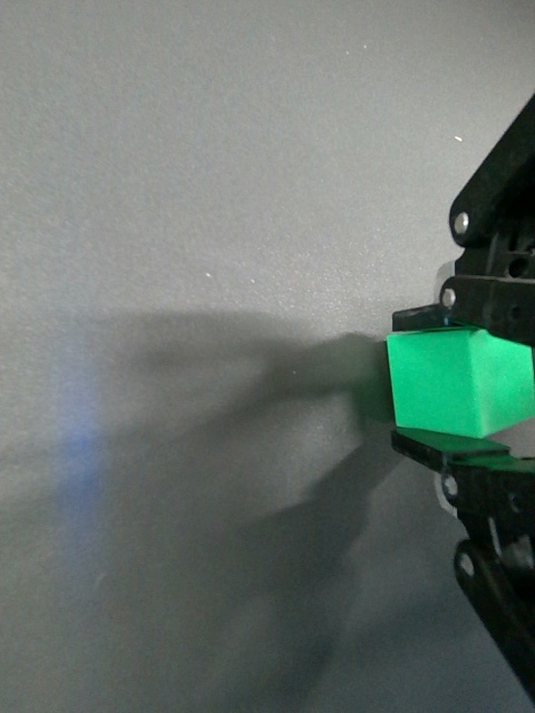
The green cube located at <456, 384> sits 130 millimetres from the camera.
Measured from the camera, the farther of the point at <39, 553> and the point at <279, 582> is the point at <279, 582>.
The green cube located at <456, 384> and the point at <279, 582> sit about 82 millimetres from each other.
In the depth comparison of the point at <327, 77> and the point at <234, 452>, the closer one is the point at <234, 452>.
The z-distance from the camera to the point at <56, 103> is 123 millimetres.
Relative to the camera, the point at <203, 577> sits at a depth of 123 millimetres.
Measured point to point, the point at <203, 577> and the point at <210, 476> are 28 millimetres apart.
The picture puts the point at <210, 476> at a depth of 128 millimetres.
